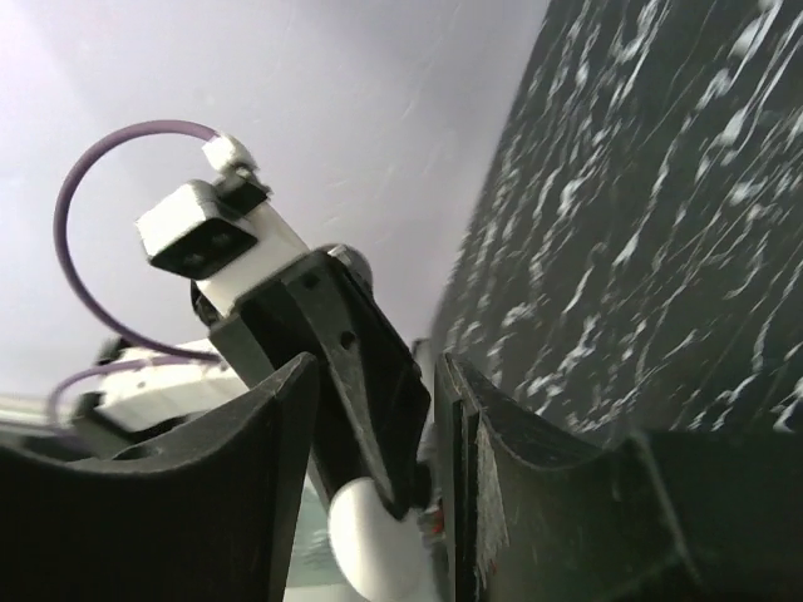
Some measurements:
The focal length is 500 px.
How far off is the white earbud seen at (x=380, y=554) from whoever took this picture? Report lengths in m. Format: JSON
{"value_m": 0.189}
